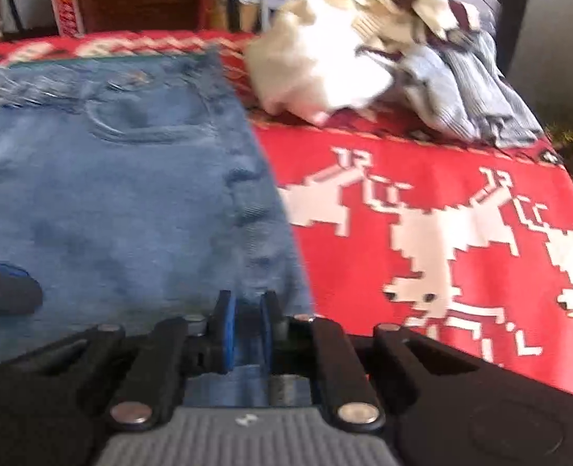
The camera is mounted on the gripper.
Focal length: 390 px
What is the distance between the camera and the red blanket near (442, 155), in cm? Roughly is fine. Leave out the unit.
28
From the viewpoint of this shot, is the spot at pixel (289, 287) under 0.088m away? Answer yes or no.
No
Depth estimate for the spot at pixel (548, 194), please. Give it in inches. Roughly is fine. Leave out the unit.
10
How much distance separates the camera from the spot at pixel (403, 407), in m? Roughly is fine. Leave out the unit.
0.07
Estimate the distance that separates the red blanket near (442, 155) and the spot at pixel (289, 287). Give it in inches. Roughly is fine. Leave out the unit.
7
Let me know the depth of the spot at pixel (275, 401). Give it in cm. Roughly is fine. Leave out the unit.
14
